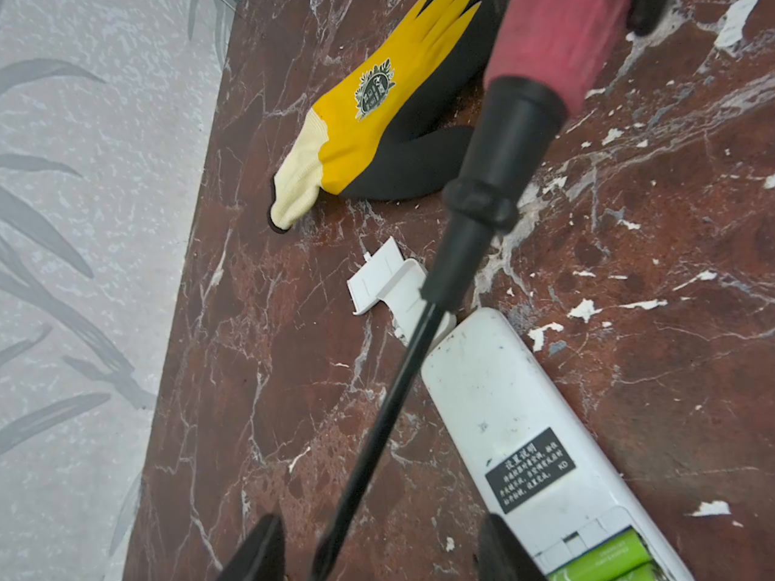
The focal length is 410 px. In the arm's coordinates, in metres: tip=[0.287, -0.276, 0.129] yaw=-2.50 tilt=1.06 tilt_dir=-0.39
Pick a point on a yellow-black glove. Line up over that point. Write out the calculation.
Yellow-black glove: pixel (366, 151)
Where the gripper would land: (379, 541)
Offset right in the picture ≈ -0.087 m
Offset up in the picture ≈ 0.209 m
Picture right, in the arm's axes = (cos(yaw), sin(yaw)) = (cos(-2.50), sin(-2.50)) = (-0.801, -0.598)
Picture up, in the arm's axes = (-sin(yaw), cos(yaw)) = (0.598, -0.801)
Move = offset right * picture right + offset up * picture up = -0.087 * (-0.801, -0.598) + 0.209 * (0.598, -0.801) = (0.195, -0.115) m
New position = tip + move = (0.287, -0.276) + (0.195, -0.115) = (0.482, -0.391) m
Length of the move = sqrt(0.195^2 + (-0.115)^2) = 0.226 m
Lined up before moving (within 0.02 m)? 0.226 >= 0.02, so no
